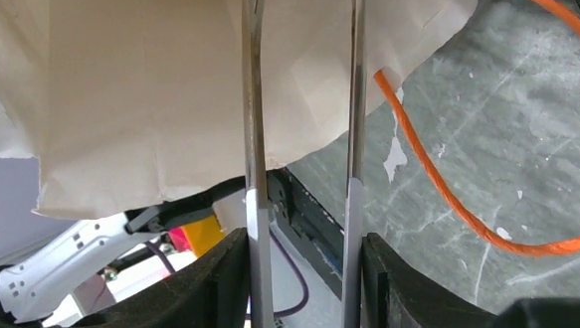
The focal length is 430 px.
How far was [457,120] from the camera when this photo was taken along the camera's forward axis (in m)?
0.206

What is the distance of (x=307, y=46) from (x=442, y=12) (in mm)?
53

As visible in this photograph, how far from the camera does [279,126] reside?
160 millimetres

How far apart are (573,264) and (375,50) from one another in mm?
127

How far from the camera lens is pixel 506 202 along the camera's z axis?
198 mm

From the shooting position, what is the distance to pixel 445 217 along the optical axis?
246mm

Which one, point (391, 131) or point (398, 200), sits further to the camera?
point (398, 200)

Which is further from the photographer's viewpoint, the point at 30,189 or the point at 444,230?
the point at 30,189

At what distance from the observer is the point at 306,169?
40.7 centimetres

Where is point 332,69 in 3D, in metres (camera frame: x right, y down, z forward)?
(0.016, -0.036, 0.163)

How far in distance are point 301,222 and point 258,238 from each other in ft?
1.134

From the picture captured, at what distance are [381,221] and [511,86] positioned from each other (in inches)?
6.49

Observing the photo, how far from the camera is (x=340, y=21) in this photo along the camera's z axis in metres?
0.164

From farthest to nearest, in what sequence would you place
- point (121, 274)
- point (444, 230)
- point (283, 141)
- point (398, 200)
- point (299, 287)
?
point (121, 274) > point (299, 287) > point (398, 200) > point (444, 230) > point (283, 141)

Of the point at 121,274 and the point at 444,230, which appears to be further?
the point at 121,274

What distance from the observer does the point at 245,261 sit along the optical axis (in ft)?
0.420

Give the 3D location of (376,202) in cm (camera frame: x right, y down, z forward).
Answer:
(6.4, 2.8, 31.3)

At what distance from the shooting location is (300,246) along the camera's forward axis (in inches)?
19.85

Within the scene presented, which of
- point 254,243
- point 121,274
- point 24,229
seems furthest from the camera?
point 121,274

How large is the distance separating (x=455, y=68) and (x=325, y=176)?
19.2 cm

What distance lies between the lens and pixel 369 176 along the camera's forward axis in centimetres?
30.5

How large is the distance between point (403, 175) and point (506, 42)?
0.383 ft

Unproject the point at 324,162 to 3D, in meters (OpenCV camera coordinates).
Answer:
(0.030, -0.001, 0.364)
